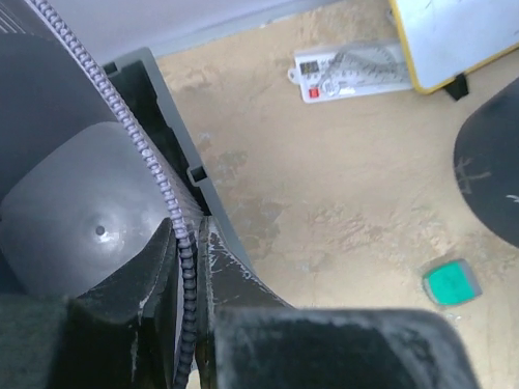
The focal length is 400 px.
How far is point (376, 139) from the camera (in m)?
0.54
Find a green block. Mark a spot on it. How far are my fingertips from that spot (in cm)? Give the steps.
Where the fingertips would meet: at (192, 225), depth ≈ 14.8 cm
Green block: at (452, 285), depth ≈ 46.3 cm
Ahead = object depth − fingertip depth = 46.3 − 14.8 = 31.5 cm
Right of the fingertips ≈ 28.4 cm
Down from the fingertips ≈ 12.4 cm
Straight-line distance = √(ahead² + right² + down²) = √(31.5² + 28.4² + 12.4²) = 44.2 cm
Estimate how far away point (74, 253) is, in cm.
29.6
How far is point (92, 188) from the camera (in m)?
0.29
